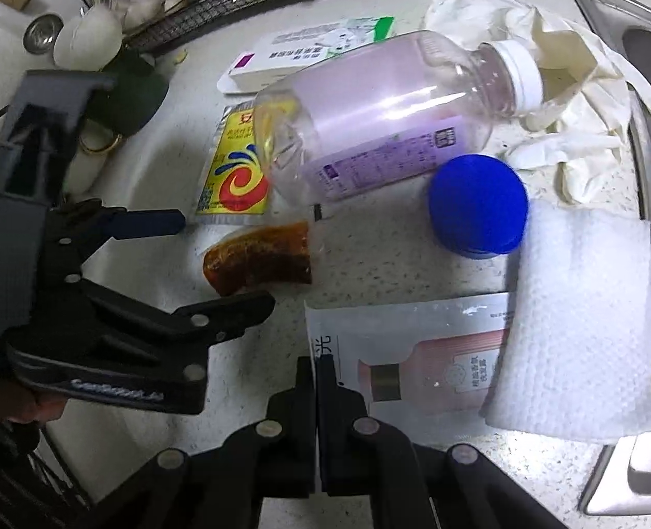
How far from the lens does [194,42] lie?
27.3cm

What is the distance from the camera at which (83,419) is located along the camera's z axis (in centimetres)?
23.0

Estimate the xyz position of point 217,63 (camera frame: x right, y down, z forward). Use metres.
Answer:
(-0.100, -0.193, 0.243)

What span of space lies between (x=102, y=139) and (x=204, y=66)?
0.146m

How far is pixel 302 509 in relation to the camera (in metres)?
0.129

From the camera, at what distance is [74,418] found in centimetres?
24.0

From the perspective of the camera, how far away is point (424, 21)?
162mm

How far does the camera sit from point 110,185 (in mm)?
277

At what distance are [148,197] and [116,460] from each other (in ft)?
0.789

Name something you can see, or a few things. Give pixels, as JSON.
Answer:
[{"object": "paper towel", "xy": [584, 323]}, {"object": "flat white-and-pink pouch", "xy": [419, 349]}]

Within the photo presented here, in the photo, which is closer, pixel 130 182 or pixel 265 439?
pixel 265 439

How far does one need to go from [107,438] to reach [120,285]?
148 millimetres

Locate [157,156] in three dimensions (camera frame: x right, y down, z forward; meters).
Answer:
(-0.151, -0.101, 0.244)

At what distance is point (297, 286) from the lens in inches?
6.52

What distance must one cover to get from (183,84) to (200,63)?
1.13 inches

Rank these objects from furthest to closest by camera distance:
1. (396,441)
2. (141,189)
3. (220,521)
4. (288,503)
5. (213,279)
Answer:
(141,189) > (213,279) > (288,503) > (396,441) > (220,521)

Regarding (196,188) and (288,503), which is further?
(196,188)

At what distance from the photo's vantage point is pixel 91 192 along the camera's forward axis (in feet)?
0.977
